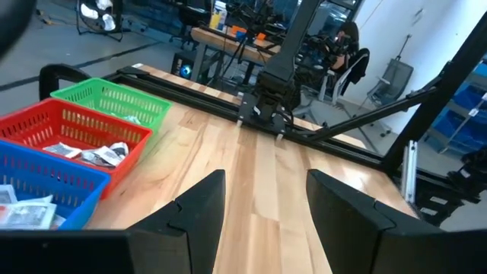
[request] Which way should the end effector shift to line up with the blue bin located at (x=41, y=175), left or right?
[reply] For the blue bin located at (x=41, y=175), it's left.
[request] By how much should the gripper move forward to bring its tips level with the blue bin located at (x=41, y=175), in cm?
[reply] Approximately 13.9 centimetres.
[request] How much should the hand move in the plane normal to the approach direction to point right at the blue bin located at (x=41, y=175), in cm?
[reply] Move 23.2 centimetres left and 7.2 centimetres down.
